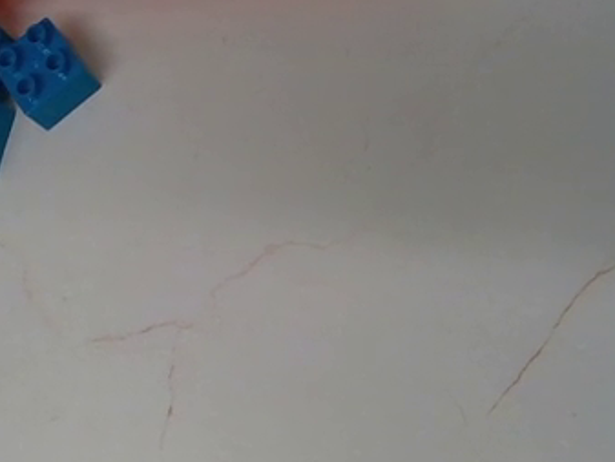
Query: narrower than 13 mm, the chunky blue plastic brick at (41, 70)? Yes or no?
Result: No.
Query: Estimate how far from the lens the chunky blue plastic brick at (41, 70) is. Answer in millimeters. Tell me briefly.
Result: Looks like 299 mm.
